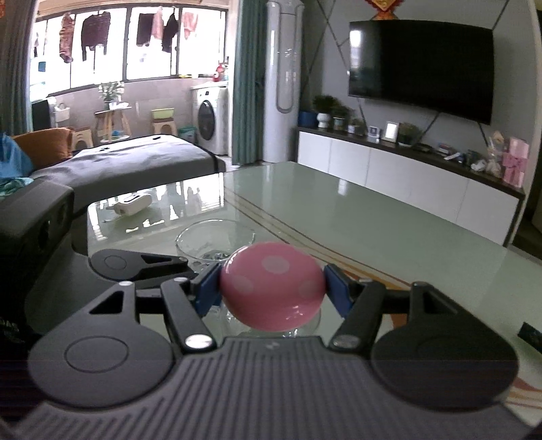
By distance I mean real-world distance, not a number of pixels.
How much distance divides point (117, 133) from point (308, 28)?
2.585 meters

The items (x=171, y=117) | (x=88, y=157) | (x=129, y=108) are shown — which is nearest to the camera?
(x=88, y=157)

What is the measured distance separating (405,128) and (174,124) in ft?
8.751

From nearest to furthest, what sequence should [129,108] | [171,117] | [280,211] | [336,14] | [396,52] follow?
[280,211] → [396,52] → [336,14] → [129,108] → [171,117]

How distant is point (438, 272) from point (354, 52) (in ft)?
7.479

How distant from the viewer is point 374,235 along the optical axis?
48.3 cm

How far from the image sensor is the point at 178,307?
0.074m

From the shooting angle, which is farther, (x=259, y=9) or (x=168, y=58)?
(x=168, y=58)

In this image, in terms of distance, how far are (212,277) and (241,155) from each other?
2651 mm

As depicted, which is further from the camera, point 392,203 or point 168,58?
point 168,58

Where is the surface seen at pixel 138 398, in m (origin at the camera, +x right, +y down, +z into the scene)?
(-0.028, 0.038, 0.036)

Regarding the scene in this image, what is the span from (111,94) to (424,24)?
325.9cm

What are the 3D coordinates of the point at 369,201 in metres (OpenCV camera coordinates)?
(0.260, -0.039, 0.654)

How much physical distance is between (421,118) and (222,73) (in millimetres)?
2410

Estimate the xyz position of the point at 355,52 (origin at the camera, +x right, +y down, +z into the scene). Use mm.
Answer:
(755, -1523, 1895)

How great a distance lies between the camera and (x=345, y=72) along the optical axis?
2162 millimetres

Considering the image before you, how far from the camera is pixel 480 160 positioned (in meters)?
1.285

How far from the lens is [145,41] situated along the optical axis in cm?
238.3

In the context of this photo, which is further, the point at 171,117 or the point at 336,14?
the point at 171,117

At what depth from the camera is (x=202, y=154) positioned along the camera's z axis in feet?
3.877

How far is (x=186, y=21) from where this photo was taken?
2.605m

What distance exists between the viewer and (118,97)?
7.731 ft

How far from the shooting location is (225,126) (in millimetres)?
2699
